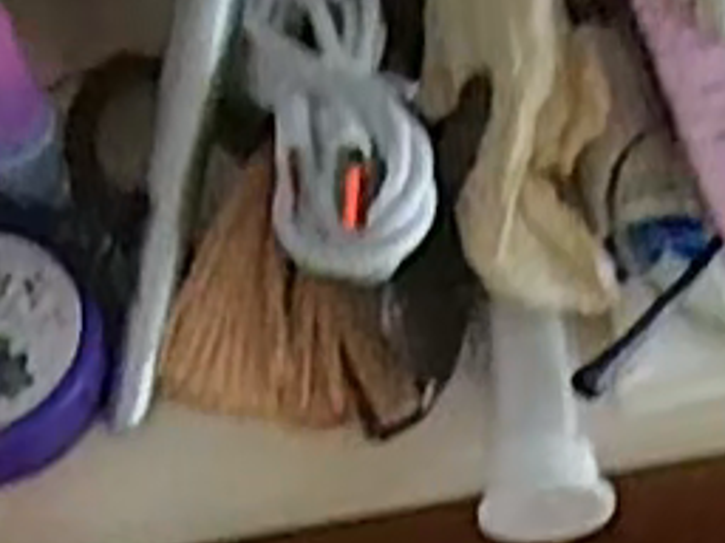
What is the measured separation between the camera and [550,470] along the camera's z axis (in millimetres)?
320

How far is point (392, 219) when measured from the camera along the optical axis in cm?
31.4

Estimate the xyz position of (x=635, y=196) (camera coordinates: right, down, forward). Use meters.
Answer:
(0.054, -0.015, 0.347)

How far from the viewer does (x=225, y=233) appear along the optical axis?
0.35m

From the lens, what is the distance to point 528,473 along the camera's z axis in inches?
12.58

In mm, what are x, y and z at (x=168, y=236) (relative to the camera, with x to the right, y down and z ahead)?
(-39, -7, 350)

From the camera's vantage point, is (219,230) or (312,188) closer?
(312,188)

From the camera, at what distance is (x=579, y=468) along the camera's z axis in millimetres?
321

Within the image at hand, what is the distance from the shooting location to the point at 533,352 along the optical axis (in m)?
0.34

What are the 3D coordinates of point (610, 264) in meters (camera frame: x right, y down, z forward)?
(0.047, -0.001, 0.332)

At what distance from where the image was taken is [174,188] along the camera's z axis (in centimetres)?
35.0

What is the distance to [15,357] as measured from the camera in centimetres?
33.7

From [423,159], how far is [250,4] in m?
0.07

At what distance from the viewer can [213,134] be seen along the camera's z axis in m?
0.36

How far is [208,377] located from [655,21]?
0.11m

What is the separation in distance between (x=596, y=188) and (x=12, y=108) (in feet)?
0.38

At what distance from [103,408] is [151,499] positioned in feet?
0.07

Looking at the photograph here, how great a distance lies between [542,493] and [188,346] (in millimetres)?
77

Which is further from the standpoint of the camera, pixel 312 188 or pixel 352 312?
pixel 352 312

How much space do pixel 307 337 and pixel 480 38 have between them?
0.223ft
